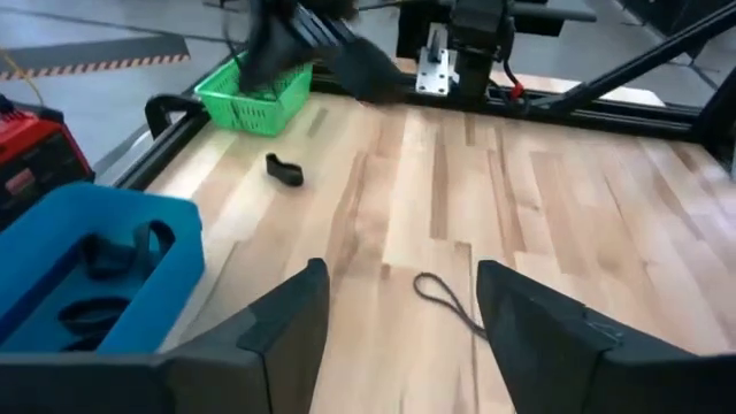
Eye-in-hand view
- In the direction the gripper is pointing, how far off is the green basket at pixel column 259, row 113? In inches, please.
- 15.1 inches
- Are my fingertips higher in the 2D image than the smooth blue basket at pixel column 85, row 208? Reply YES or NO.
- NO
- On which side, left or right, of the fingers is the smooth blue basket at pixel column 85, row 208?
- left
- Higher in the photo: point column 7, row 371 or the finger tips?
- the finger tips
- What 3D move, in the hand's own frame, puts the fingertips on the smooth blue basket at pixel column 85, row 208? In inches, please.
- left: 10.3 inches, down: 2.1 inches and forward: 8.1 inches
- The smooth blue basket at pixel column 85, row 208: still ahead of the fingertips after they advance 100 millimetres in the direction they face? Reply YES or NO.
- YES
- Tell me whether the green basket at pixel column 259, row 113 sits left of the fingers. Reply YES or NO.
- YES
